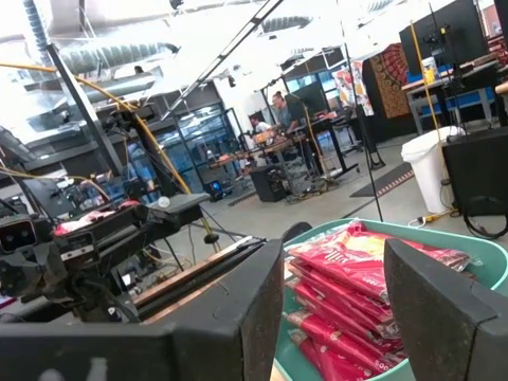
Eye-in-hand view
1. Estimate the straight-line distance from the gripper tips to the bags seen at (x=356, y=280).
About 18.4 centimeters straight-line.
